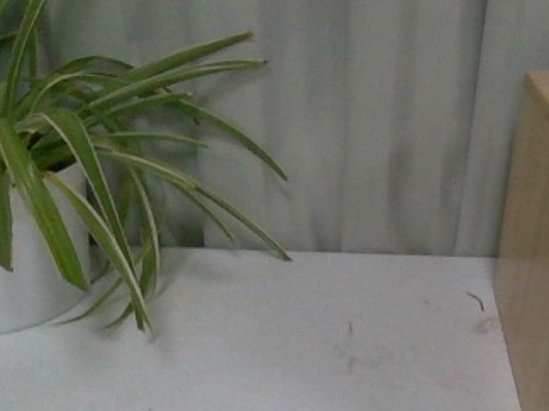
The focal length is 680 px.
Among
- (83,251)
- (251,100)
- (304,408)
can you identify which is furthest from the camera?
(251,100)

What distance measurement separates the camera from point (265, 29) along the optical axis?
0.610 meters

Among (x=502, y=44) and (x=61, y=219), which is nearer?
(x=61, y=219)

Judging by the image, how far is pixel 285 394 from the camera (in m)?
0.505

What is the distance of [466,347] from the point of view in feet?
1.803

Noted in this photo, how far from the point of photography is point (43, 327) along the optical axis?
59.8 cm

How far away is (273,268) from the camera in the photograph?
2.253ft

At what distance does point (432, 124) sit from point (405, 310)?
0.571ft

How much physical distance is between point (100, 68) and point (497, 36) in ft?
1.132

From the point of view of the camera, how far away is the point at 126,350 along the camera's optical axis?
56.3 cm

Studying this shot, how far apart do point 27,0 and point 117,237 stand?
23.3 cm

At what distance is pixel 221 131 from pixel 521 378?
0.350 m

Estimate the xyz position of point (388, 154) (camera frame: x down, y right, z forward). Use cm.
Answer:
(-4.8, 10.9, 64.7)

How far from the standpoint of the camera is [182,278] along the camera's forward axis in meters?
0.672

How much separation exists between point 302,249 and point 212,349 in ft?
0.609

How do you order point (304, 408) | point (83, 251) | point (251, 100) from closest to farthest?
1. point (304, 408)
2. point (83, 251)
3. point (251, 100)

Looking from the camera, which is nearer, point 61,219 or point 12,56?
point 61,219

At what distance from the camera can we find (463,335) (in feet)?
1.856

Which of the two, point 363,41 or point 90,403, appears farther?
point 363,41

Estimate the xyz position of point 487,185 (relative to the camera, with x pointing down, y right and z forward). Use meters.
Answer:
(-0.021, 0.205, 0.641)

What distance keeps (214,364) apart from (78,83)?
10.61 inches

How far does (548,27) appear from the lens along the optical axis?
22.10 inches

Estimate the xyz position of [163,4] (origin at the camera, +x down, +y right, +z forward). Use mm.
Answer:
(-167, -90, 612)
